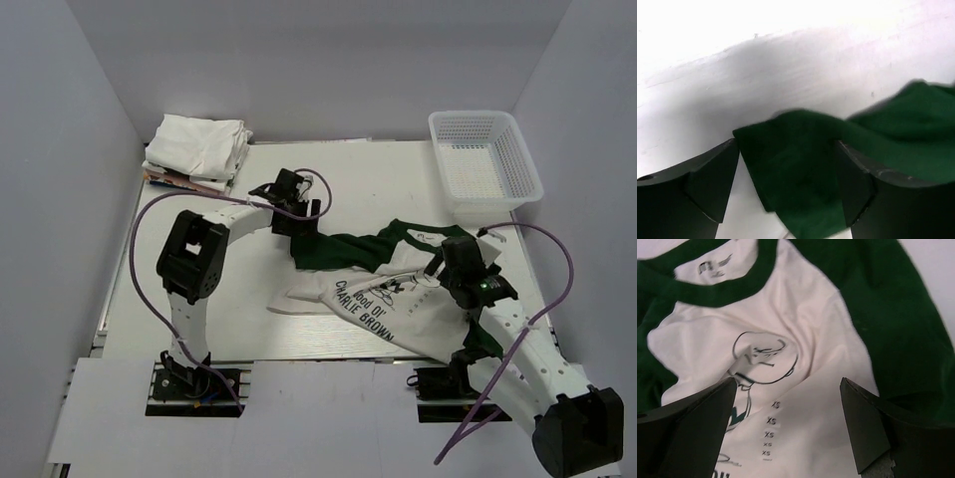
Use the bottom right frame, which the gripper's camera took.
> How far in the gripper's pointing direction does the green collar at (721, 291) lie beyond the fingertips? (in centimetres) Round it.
It's 12 cm.
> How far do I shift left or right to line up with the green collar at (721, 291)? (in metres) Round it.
0.08 m left or so.
